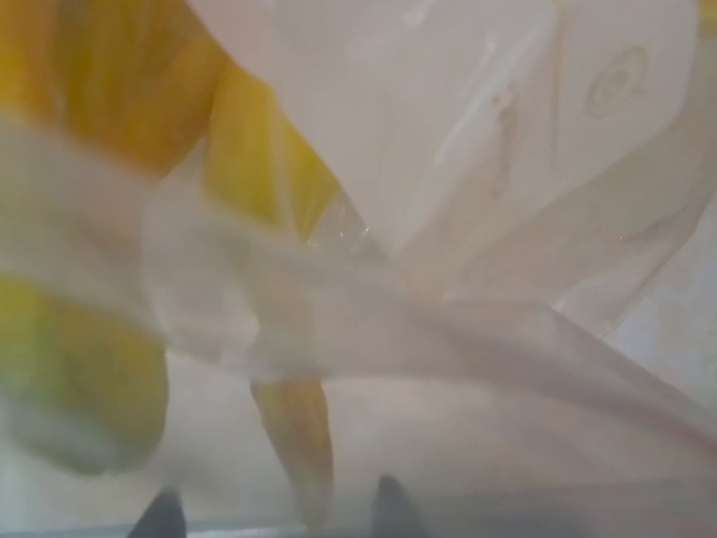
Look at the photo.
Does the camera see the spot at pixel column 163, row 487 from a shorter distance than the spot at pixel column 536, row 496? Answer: yep
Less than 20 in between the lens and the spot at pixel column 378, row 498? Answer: yep
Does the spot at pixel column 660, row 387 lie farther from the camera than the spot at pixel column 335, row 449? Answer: yep
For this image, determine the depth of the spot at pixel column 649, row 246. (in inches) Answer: 9.9 in
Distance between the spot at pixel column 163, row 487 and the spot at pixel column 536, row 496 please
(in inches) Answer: 7.7 in
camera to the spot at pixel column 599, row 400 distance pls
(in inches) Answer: 10.5 in
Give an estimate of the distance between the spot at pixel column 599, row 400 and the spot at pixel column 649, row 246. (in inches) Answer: 3.0 in
